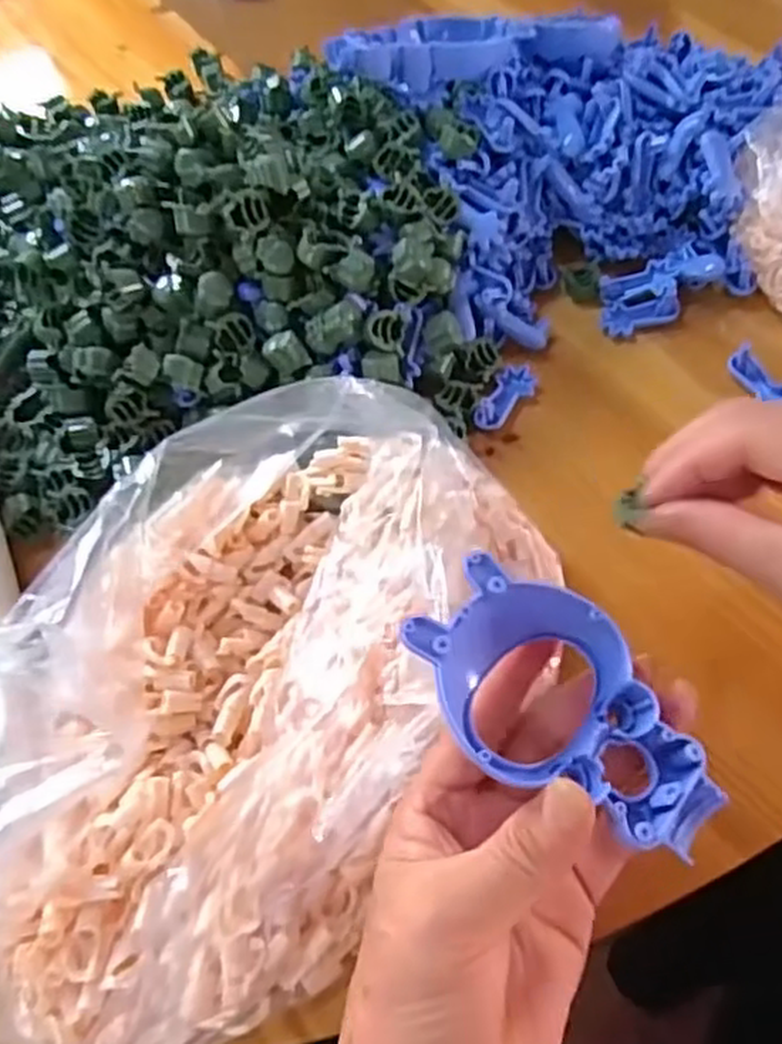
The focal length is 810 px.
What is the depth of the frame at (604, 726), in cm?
24.3
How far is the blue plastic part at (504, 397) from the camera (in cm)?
38.4
